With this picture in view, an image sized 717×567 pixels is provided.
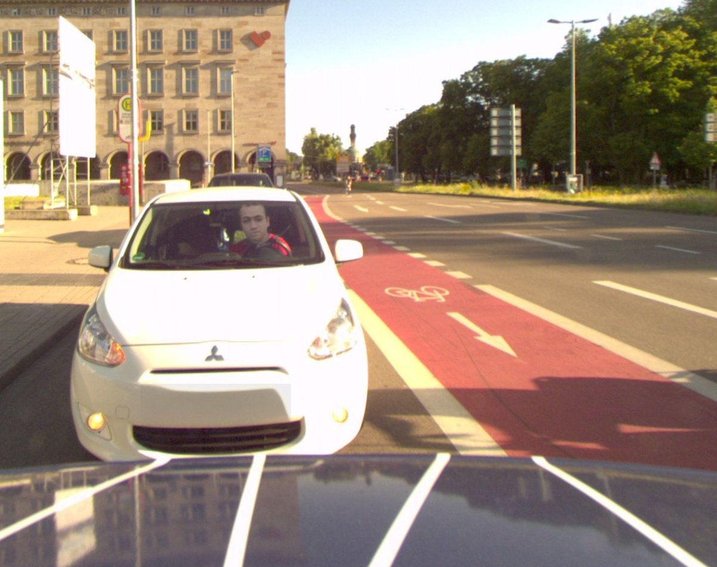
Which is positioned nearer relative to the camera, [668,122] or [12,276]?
[12,276]

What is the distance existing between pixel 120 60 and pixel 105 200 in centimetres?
3130

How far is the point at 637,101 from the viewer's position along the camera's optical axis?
53757 millimetres

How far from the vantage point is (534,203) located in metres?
25.9

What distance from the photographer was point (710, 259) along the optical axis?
10812 mm

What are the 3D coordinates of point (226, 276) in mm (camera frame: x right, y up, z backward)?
(-1102, 59, -4365)

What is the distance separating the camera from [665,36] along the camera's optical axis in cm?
5740

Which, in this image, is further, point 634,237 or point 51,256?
point 634,237

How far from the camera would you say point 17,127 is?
48.7 m

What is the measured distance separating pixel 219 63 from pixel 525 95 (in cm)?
4221

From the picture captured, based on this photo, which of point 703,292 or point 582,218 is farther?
point 582,218

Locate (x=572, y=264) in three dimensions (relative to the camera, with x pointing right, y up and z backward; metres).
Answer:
(3.56, 0.42, -10.32)

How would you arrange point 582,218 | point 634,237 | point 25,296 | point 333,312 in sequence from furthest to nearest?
point 582,218
point 634,237
point 25,296
point 333,312

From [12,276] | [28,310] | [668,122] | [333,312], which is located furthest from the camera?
[668,122]

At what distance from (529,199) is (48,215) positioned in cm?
2133

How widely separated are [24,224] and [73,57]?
20.0 ft

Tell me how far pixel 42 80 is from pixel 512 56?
59.5 m

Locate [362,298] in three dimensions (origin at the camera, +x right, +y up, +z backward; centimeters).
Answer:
(-2, -16, -761)

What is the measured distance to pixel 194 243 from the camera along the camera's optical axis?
4564 millimetres

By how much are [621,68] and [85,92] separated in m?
53.8

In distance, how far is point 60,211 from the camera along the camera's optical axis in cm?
1721

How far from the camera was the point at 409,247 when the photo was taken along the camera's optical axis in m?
12.5

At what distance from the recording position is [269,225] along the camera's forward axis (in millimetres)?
4023
